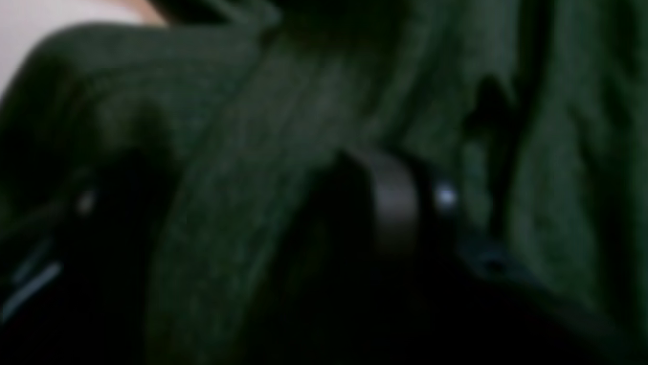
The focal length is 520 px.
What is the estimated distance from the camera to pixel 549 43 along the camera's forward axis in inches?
7.11

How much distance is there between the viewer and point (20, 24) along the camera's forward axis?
14.6 centimetres

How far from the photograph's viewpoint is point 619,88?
0.186 metres

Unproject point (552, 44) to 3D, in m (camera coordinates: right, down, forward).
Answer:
(0.071, -0.043, 0.180)

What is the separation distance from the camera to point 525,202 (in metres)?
0.162

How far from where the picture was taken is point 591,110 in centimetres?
18.1

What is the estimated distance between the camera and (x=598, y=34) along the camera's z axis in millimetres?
191

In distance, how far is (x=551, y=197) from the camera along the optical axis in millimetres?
166

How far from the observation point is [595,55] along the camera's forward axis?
0.188 meters

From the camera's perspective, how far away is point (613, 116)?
18.2 cm

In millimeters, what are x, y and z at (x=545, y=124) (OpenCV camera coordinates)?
(67, -17, 172)
